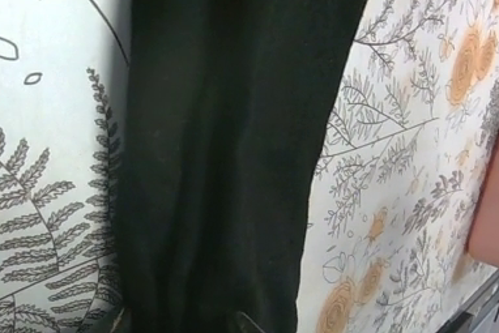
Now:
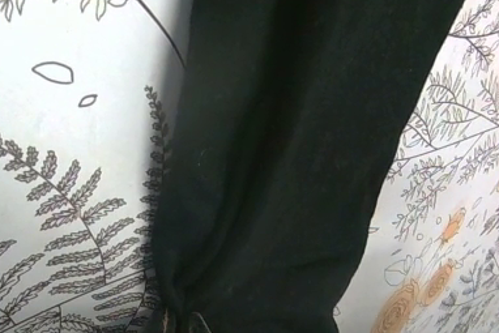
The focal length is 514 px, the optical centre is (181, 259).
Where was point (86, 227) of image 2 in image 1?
[37, 210]
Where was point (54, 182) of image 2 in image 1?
[3, 160]
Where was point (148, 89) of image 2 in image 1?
[90, 71]
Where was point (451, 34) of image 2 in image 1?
[356, 40]
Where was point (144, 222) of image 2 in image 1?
[93, 207]
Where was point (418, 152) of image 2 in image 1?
[340, 149]
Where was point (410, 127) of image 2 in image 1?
[331, 125]
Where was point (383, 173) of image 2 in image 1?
[312, 167]
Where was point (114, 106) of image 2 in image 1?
[58, 86]
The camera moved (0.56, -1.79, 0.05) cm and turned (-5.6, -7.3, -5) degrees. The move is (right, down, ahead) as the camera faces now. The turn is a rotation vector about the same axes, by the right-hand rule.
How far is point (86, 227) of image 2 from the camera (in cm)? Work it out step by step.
Match in image 1: (37, 210)
Lens distortion: small
Corrected for the turn = (37, 210) rotated by (5.6, 7.3, 5) degrees = (111, 151)
Shift in y = 151 - 227 = -76 px
Pixels from centre = 151 - 259 = -108 px
Depth = (focal length · move down - pixels from centre · move ahead) / shift = (514 · (-1.79) - (-108) · 0.05) / (-76) = (-920.06 - (-5.4)) / (-76) = -914.66 / (-76) = 12.0 cm
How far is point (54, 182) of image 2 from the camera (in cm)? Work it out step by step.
Match in image 1: (3, 160)
Lens distortion: small
Corrected for the turn = (3, 160) rotated by (5.6, 7.3, 5) degrees = (81, 99)
Shift in y = 99 - 182 = -83 px
Pixels from centre = 99 - 259 = -160 px
Depth = (focal length · move down - pixels from centre · move ahead) / shift = (514 · (-1.79) - (-160) · 0.05) / (-83) = (-920.06 - (-8)) / (-83) = -912.06 / (-83) = 11.0 cm
